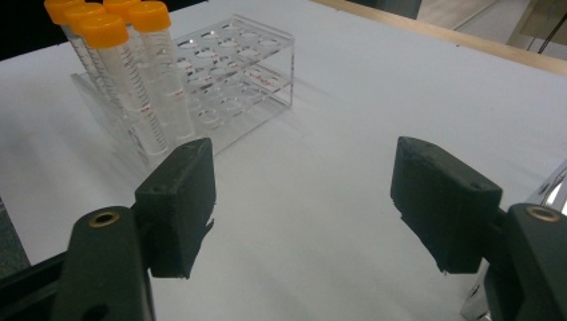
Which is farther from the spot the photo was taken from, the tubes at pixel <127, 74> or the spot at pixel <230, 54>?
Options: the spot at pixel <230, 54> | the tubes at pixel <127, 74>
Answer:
the spot at pixel <230, 54>
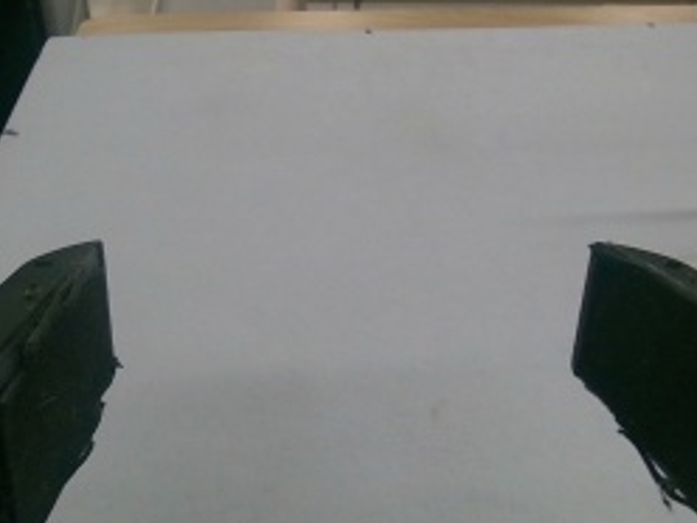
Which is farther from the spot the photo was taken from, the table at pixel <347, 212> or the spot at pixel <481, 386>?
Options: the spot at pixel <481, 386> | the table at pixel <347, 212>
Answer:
the table at pixel <347, 212>
